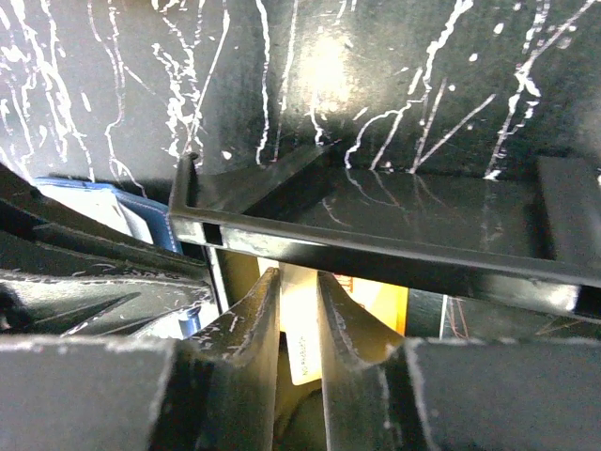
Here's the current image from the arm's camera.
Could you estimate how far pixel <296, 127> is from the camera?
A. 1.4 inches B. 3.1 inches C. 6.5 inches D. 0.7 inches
C
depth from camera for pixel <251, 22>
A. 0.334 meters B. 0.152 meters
B
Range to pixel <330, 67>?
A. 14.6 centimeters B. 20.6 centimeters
A
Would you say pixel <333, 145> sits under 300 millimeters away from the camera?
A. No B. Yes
B
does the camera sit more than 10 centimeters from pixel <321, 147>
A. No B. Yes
B
